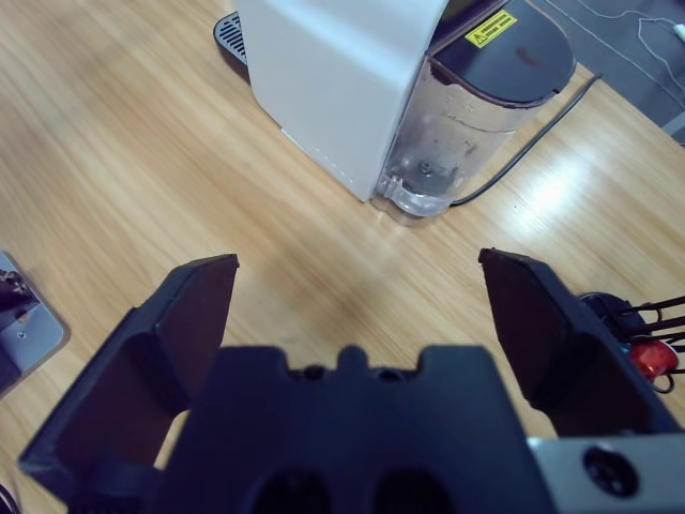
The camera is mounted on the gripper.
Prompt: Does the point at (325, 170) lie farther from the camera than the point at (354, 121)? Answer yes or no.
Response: yes

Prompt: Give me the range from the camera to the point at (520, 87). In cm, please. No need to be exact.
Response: 18 centimeters from the camera.

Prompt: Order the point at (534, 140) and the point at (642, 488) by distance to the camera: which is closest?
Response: The point at (642, 488) is nearer the lens.

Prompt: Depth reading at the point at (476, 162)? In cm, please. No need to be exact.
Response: 24 centimeters, roughly.

